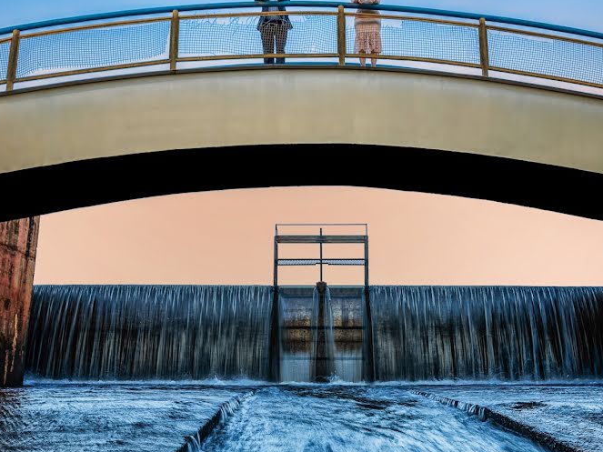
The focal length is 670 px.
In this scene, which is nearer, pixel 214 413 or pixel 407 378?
pixel 214 413

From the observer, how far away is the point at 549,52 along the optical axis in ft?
25.4

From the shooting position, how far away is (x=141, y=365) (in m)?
16.1

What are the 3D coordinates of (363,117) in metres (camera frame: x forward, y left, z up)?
(7.70, -0.72, 1.26)

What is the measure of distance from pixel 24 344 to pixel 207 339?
5.19 m

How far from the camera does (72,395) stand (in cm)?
701

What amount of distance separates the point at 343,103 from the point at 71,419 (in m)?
4.79

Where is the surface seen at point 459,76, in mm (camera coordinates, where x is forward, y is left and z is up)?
(7832, -1882, 1773)

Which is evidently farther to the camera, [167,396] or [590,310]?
[590,310]

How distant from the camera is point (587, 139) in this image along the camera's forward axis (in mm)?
7746

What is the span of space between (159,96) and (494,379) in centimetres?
1131

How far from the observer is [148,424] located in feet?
13.1

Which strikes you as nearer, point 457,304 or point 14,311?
point 14,311

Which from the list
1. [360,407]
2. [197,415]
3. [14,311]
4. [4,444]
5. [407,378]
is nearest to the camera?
[4,444]

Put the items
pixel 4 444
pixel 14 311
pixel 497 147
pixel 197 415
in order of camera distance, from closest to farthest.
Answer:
pixel 4 444 < pixel 197 415 < pixel 497 147 < pixel 14 311

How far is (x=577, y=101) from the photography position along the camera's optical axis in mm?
7855

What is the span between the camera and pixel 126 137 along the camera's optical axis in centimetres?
775

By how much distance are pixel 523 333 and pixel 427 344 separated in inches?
94.4

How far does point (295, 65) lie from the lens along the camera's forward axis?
7.88 m

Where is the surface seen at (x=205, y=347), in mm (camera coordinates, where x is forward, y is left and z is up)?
(16323, 2322, -2941)

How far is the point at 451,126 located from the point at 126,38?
394 cm

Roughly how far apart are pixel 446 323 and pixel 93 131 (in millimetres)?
11255

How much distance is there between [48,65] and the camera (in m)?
7.98
